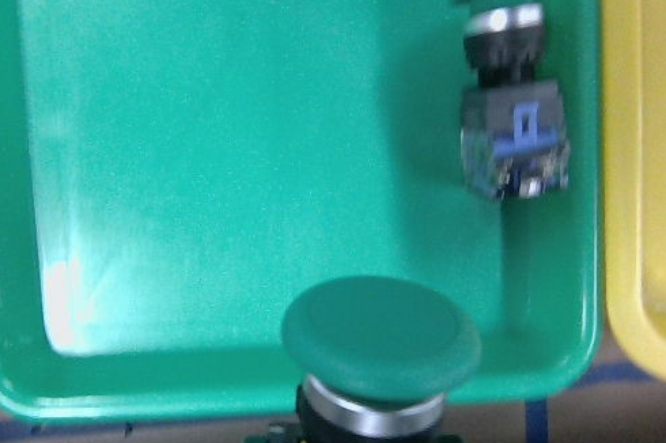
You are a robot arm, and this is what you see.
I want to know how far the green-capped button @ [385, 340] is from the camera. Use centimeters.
12.8 cm

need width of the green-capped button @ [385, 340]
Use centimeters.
4.1 cm

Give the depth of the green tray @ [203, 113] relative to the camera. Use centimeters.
26.2 cm

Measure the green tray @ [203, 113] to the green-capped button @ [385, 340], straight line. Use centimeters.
16.4 cm

